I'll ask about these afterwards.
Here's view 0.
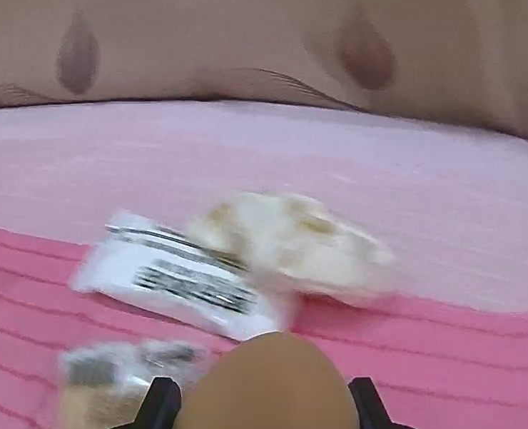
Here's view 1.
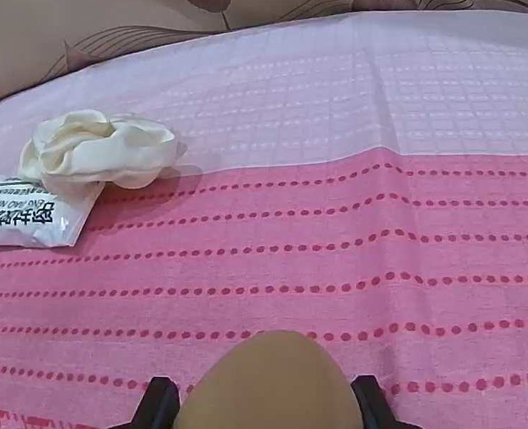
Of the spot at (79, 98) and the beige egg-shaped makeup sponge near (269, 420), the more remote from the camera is the spot at (79, 98).
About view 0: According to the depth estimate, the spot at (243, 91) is 38.9 cm from the camera.
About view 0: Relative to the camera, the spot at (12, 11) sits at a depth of 39.1 cm.
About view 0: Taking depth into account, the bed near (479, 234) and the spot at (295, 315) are 14.3 cm apart.
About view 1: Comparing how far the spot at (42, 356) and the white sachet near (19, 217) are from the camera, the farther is the white sachet near (19, 217).
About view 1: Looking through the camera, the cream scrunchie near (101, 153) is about 18.8 cm away.
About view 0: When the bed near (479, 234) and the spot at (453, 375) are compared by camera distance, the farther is the bed near (479, 234).
